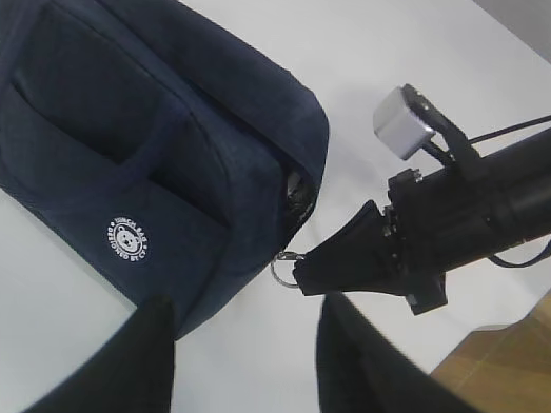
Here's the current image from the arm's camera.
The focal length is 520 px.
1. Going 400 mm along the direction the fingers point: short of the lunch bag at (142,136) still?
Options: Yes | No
No
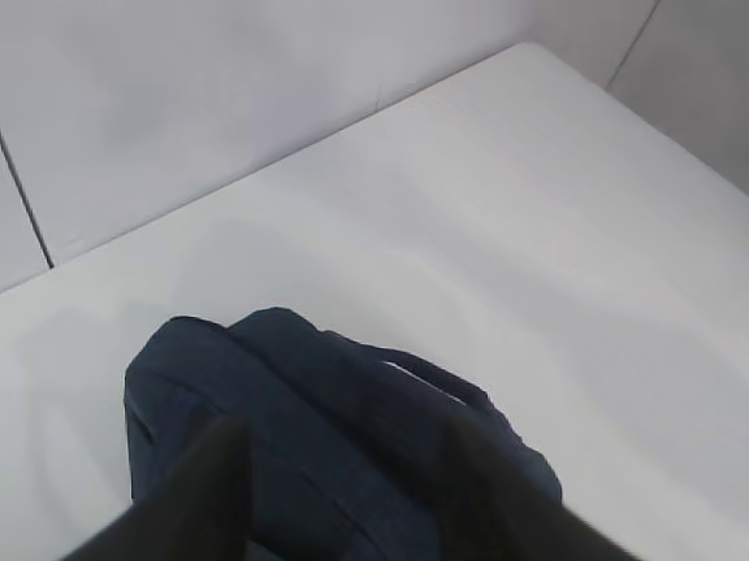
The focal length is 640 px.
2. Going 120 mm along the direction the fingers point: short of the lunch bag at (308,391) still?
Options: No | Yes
Yes
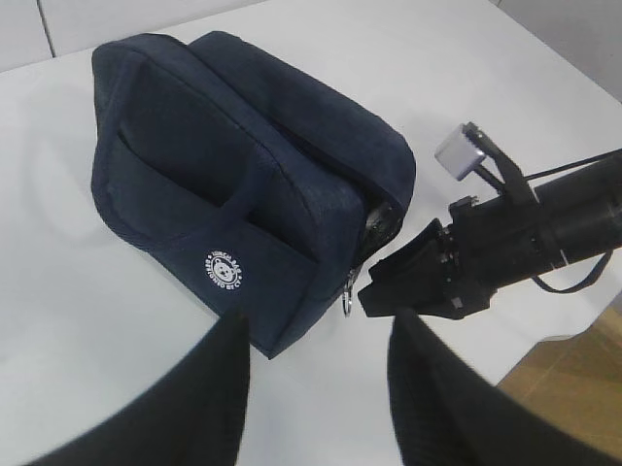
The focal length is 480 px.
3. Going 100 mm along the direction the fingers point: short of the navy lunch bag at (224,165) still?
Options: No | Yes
Yes
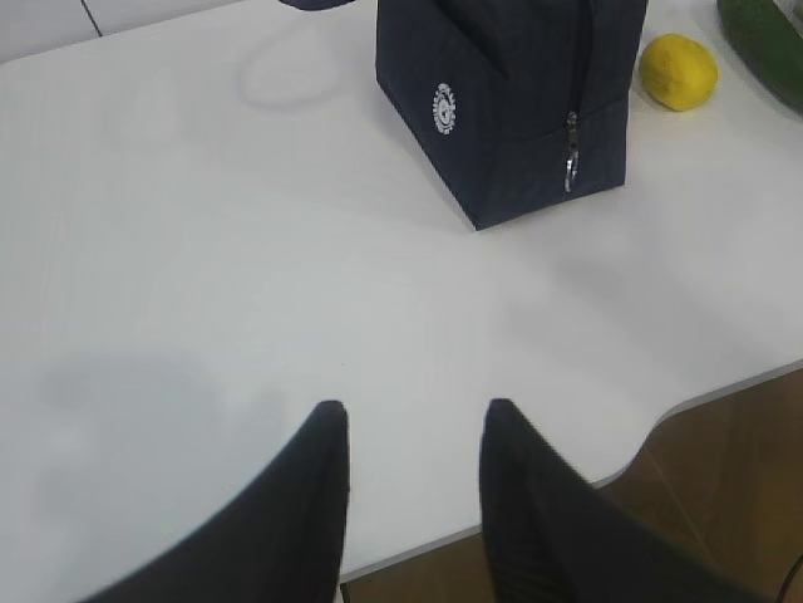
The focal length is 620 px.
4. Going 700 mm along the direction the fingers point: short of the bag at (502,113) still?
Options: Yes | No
No
